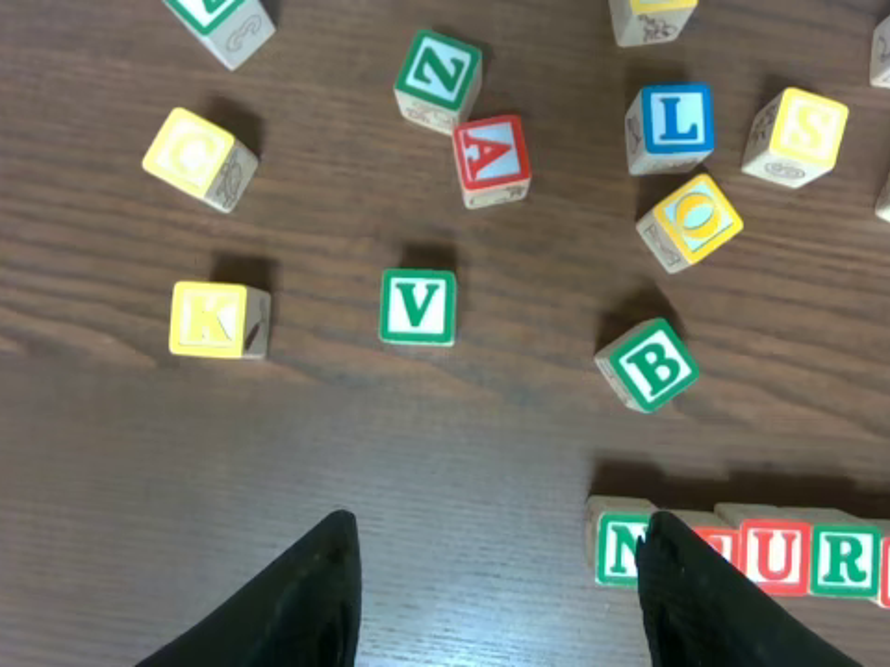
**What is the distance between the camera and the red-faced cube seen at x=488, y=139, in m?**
0.254 meters.

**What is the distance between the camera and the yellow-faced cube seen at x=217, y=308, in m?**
0.247 meters.

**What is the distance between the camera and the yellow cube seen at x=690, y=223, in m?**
0.255 meters.

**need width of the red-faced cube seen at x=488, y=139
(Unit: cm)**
2.9 centimeters.

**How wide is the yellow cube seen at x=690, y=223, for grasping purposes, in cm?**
3.9 centimeters.

